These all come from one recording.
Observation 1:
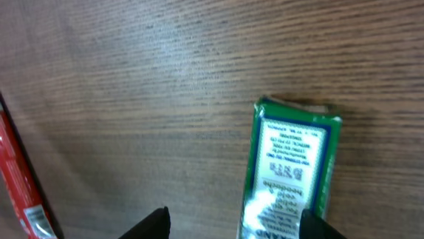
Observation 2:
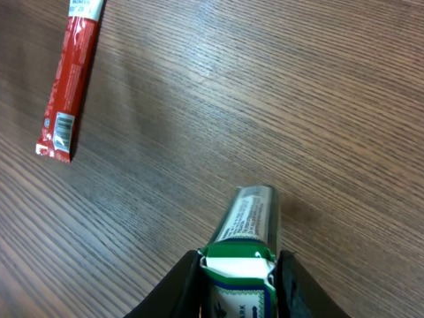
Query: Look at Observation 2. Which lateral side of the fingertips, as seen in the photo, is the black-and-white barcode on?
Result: Left
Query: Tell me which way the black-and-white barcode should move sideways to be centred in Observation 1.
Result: Right
